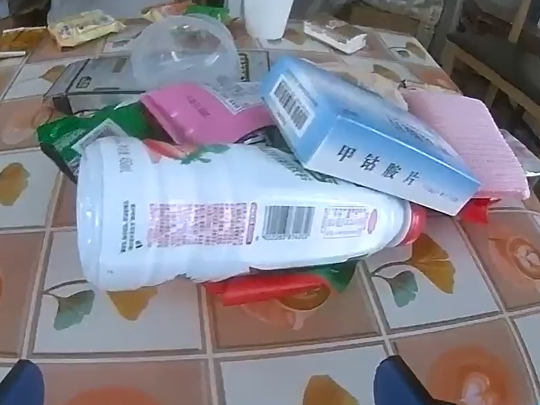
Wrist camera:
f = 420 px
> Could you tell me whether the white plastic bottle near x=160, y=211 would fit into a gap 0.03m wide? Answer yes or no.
no
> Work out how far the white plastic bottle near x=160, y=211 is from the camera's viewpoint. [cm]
14.9cm from the camera.
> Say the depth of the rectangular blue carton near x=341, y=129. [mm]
168mm from the camera.
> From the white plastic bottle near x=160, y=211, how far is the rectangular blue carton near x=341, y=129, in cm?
approx 8.6cm
